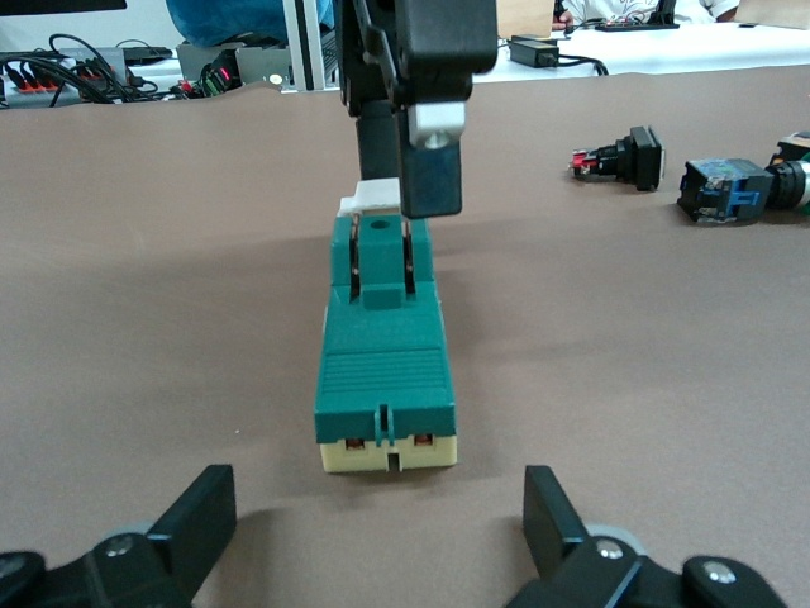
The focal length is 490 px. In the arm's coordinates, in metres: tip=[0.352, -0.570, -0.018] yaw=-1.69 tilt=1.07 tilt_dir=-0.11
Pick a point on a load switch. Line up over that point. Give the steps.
Load switch: pixel (385, 366)
Where the gripper would land: (378, 495)
Gap right in the image ≈ 0.004 m
Gap up in the image ≈ 0.021 m
Image right, in the arm's axes = (cos(yaw), sin(yaw)) = (cos(-1.69), sin(-1.69)) = (-0.119, -0.993)
Image up, in the arm's axes = (-sin(yaw), cos(yaw)) = (0.993, -0.119)
Move = gap right × image right + gap up × image up = 0.004 × (-0.119, -0.993) + 0.021 × (0.993, -0.119) = (0.020, -0.006) m
Goal = tip + move = (0.352, -0.570) + (0.020, -0.006) = (0.372, -0.576) m
Distance to move = √(0.020² + (-0.006)²) = 0.021 m
Lined up to begin with (within 0.02 m)? 0.021 ≥ 0.02, so no
